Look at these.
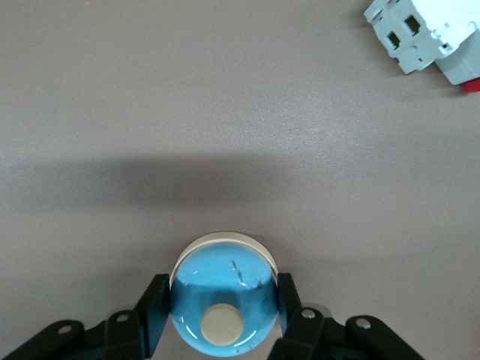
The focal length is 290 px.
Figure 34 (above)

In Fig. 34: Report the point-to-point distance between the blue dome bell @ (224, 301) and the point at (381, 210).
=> 10.2 cm
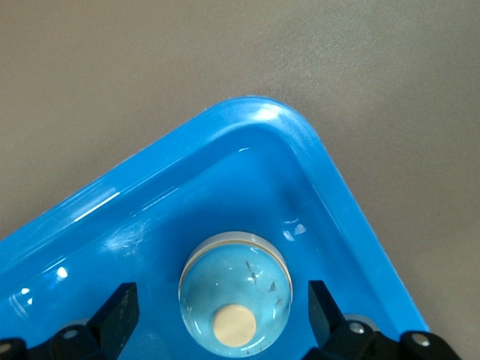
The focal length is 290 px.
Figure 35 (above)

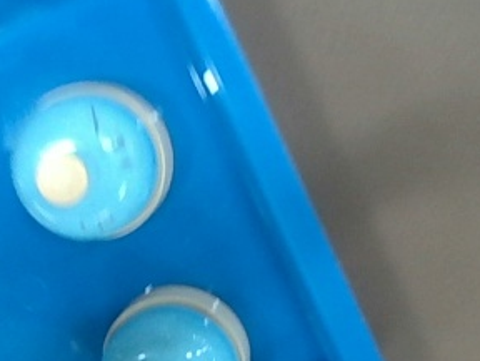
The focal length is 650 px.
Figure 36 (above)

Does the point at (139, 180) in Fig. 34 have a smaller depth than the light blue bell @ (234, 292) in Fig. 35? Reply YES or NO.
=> NO
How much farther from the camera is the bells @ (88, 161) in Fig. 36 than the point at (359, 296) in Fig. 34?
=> 7.4 cm
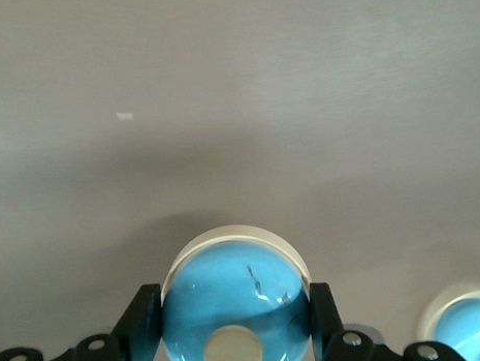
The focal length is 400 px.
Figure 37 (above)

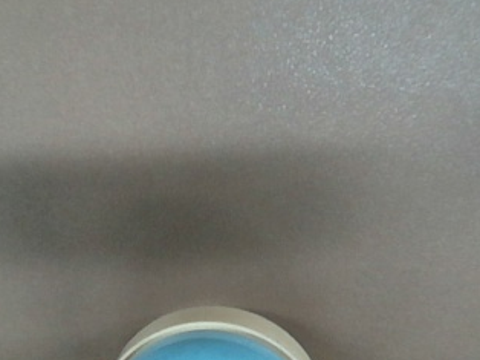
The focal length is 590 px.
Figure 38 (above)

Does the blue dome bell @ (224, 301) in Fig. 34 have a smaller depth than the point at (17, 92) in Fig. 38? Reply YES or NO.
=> YES
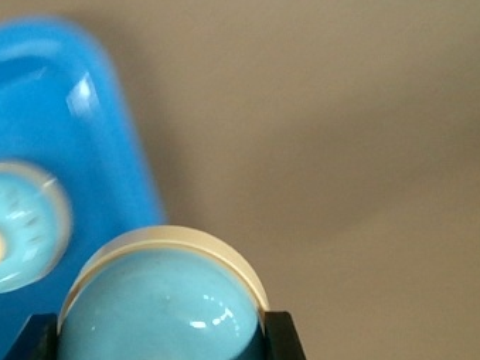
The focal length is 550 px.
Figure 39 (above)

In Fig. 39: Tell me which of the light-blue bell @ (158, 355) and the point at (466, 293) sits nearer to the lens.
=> the light-blue bell @ (158, 355)
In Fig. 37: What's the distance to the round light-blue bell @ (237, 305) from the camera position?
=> 13.7 cm
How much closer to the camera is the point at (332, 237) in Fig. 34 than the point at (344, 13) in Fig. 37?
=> 7.5 cm
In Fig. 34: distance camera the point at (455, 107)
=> 16.2 cm
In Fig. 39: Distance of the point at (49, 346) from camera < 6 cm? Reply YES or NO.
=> NO
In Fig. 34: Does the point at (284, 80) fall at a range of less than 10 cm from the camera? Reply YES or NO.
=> NO
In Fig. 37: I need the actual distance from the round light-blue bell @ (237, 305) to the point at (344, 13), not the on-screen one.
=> 19.4 cm
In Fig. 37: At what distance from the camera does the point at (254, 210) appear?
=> 26.8 cm
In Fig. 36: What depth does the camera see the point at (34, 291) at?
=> 30.2 cm
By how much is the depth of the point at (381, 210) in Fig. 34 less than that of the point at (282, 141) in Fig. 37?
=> 9.2 cm
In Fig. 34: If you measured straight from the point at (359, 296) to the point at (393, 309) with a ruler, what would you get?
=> 2.2 cm
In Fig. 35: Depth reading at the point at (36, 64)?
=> 16.2 cm
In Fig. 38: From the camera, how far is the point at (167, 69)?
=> 15.5 cm
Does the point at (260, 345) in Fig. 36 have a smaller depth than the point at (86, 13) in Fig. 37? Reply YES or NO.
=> NO
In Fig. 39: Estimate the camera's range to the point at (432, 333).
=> 32.3 cm
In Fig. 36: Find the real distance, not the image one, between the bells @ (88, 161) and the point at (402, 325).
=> 15.3 cm
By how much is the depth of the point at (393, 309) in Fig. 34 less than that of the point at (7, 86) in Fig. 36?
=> 11.0 cm
